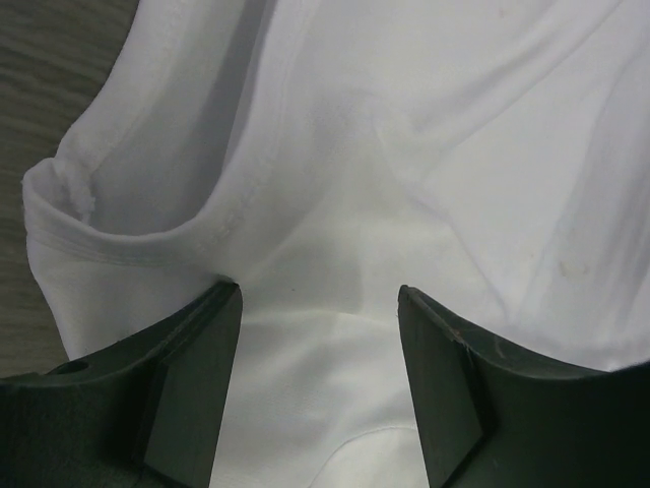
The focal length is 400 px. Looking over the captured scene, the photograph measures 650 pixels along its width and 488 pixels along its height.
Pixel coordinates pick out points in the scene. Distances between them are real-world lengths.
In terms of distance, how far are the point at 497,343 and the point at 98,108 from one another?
12.7 centimetres

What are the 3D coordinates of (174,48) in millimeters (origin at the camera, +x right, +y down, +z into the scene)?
(-47, -61, 123)

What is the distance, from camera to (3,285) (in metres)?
0.115

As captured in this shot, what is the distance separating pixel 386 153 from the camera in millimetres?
169

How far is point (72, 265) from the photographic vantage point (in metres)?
0.121

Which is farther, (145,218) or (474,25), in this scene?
(474,25)

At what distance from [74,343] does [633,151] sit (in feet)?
1.230

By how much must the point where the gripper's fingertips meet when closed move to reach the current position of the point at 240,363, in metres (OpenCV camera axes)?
(-0.031, 0.029, 0.010)

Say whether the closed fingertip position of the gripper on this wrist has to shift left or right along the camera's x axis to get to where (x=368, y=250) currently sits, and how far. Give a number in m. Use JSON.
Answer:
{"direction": "right", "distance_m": 0.022}

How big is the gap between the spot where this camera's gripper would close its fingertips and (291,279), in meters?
0.017

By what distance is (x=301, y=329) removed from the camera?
0.566ft

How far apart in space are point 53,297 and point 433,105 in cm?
16.3

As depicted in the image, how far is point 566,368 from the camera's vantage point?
71 mm

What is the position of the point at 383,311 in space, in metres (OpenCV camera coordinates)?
(0.028, 0.032, 0.194)

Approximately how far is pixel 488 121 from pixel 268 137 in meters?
0.125

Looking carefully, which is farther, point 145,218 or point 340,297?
point 340,297

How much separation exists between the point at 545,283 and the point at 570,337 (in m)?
0.068

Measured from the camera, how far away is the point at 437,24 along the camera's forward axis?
0.174 metres

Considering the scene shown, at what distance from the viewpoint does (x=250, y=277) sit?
0.153 meters

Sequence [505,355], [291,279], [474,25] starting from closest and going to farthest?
1. [505,355]
2. [291,279]
3. [474,25]

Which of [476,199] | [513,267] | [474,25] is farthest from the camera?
[513,267]

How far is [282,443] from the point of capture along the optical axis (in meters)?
0.173

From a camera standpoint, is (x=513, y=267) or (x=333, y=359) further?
(x=513, y=267)

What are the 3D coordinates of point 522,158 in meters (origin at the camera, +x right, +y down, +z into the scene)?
(0.114, -0.051, 0.229)

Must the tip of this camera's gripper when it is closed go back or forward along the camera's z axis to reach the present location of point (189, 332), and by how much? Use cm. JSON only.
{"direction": "back", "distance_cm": 5.2}

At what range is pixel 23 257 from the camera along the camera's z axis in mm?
116

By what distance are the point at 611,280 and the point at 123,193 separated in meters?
0.364
